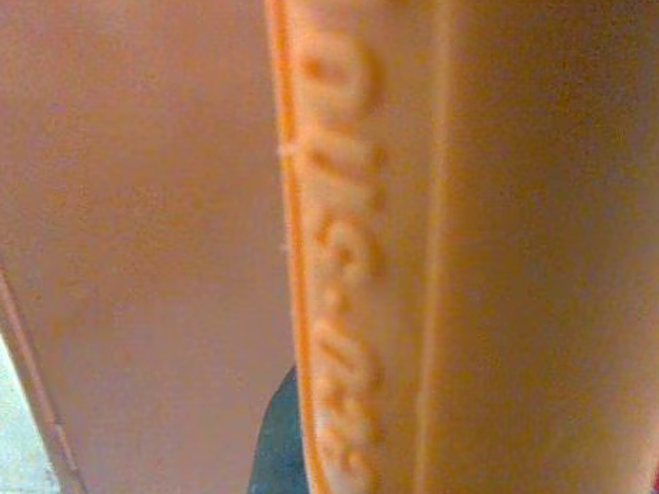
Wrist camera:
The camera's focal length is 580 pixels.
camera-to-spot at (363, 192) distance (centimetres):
5.1
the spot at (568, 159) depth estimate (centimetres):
4.3
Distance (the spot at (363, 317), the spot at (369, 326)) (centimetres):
0.1
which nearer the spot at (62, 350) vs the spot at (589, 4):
spot at (589, 4)
